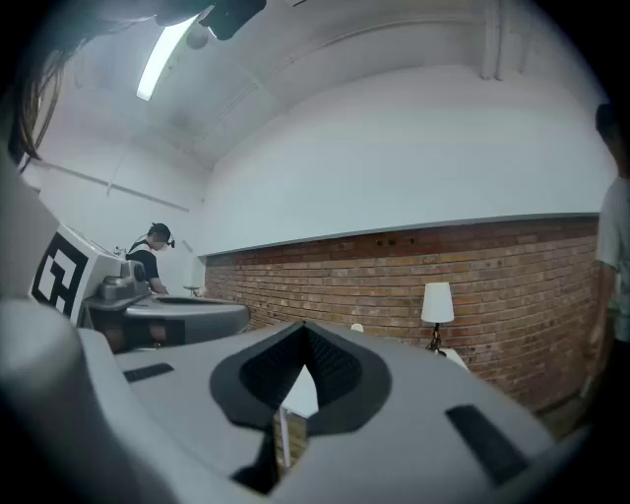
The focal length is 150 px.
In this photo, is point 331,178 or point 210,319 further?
point 331,178

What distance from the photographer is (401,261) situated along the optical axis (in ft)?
2.56

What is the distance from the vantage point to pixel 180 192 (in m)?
1.84

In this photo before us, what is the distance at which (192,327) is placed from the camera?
0.09 metres

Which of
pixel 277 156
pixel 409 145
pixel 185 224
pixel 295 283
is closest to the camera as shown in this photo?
pixel 409 145

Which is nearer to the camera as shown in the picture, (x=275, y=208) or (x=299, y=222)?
(x=299, y=222)

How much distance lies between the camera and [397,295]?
760 millimetres

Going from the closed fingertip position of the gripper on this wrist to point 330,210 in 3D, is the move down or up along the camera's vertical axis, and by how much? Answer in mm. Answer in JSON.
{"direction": "up", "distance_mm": 310}

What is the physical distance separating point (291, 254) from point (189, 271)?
1.73 metres

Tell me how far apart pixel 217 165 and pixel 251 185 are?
149.8cm

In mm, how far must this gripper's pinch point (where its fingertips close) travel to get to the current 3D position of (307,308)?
991

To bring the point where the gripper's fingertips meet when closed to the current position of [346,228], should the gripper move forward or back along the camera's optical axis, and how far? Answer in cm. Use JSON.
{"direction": "forward", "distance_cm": 72.7}

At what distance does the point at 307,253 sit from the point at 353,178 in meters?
0.61

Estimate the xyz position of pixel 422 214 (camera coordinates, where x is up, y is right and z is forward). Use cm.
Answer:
(18.9, 57.6, 63.4)

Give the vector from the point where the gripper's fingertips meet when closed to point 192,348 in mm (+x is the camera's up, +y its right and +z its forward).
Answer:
(5, -51, -52)

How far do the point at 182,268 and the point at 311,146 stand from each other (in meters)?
2.23

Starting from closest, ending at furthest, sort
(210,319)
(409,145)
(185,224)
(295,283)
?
(210,319) < (409,145) < (295,283) < (185,224)

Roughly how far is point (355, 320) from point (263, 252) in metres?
0.97

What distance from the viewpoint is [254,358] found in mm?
62

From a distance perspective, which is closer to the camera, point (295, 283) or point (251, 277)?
point (295, 283)

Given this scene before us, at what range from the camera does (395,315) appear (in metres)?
0.74

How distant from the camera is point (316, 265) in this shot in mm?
1057

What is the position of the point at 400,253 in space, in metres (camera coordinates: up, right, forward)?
(-0.012, 0.533, 0.791)

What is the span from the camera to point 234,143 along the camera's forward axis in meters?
1.89

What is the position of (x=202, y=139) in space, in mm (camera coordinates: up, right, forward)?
(1786, -1694, 1726)

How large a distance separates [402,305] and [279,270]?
928 mm

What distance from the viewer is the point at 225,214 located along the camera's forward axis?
156.4cm
